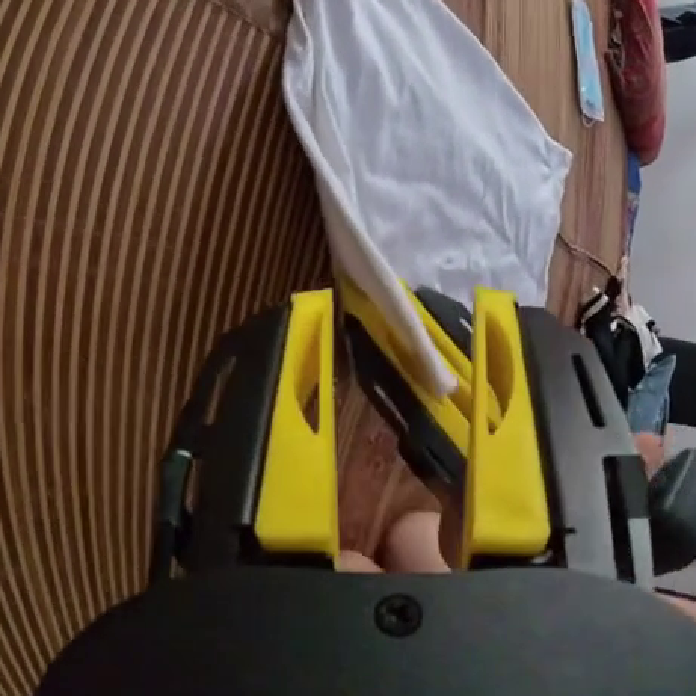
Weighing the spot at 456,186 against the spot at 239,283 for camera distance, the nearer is the spot at 239,283.
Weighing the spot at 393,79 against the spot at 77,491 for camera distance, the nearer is the spot at 77,491.
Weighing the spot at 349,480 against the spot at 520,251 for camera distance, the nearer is the spot at 349,480.
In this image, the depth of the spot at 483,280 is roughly 54 centimeters.
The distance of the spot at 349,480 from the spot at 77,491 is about 30 centimeters.
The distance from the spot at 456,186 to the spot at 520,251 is 21 centimeters.
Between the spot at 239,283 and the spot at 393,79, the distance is 23 centimeters.
